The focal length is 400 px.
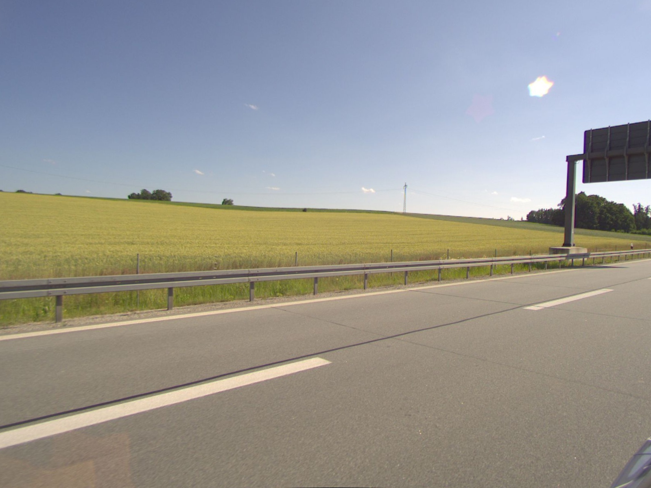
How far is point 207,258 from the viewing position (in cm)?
2652

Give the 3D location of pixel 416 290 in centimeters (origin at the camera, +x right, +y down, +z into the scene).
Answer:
(271, 132, 1198)

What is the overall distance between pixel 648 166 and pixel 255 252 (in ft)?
94.1

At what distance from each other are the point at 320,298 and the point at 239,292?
2.80 metres

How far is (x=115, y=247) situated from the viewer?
2708 cm

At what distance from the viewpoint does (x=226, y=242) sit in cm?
3675

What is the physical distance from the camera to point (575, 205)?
101ft

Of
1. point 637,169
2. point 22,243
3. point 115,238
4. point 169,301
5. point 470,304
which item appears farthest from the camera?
point 115,238

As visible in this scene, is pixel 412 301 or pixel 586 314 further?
pixel 412 301

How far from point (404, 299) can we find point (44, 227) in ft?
146

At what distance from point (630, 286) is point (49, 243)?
3176 cm

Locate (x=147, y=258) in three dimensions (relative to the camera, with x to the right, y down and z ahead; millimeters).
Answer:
(-10589, 829, 24330)

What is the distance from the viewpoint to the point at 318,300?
32.2 feet

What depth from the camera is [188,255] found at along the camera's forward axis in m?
26.1

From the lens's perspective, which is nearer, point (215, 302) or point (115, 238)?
point (215, 302)

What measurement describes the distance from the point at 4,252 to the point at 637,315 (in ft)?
89.3

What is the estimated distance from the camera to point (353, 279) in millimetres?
15501

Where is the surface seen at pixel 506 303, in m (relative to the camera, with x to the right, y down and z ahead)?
(4.31, 1.37, 9.49)

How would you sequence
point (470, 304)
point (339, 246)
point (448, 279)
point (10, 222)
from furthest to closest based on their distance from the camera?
point (10, 222) > point (339, 246) > point (448, 279) > point (470, 304)

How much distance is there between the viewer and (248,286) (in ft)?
38.8

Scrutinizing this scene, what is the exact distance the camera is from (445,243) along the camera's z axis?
51313 millimetres

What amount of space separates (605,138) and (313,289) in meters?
28.9

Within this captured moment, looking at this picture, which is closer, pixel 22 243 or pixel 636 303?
pixel 636 303
